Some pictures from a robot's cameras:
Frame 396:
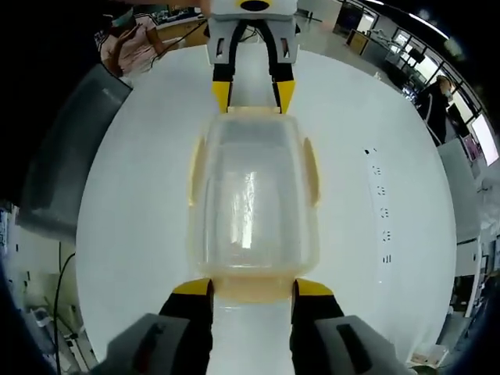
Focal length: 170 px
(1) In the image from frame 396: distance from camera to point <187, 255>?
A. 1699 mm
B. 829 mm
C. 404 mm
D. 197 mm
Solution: D. 197 mm
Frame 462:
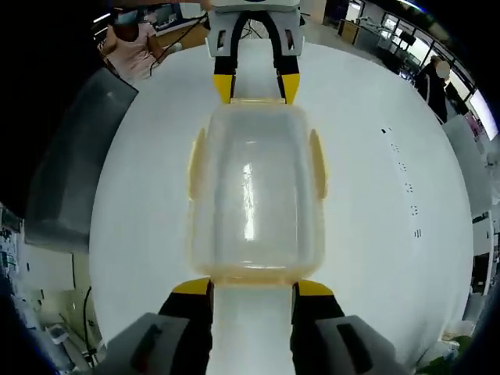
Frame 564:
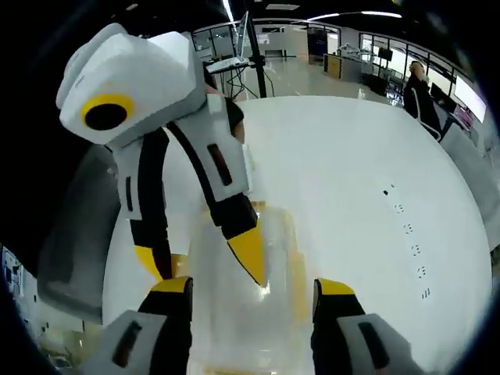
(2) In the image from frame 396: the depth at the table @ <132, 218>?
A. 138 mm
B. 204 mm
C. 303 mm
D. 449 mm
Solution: B. 204 mm
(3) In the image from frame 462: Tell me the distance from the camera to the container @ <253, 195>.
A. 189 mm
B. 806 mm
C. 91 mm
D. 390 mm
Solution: A. 189 mm
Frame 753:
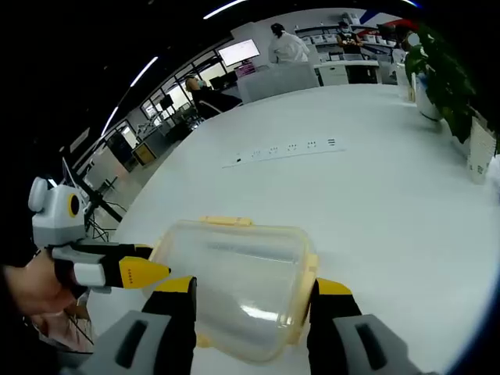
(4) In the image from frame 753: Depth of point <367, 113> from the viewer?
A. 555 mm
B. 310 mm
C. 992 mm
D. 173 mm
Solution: B. 310 mm
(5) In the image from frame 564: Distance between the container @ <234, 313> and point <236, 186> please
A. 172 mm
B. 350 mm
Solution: A. 172 mm
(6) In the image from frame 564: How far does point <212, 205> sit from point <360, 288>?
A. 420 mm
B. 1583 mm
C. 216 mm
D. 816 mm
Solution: C. 216 mm
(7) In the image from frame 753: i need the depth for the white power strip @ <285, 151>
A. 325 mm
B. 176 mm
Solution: A. 325 mm
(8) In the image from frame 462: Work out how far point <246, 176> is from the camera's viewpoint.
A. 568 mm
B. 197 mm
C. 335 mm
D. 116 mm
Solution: B. 197 mm
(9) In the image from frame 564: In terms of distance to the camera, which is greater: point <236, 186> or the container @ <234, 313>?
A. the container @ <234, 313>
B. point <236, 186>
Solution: A. the container @ <234, 313>
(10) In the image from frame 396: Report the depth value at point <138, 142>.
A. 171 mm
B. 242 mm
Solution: B. 242 mm
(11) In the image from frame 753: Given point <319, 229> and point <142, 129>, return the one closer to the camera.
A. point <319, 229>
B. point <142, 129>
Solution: A. point <319, 229>
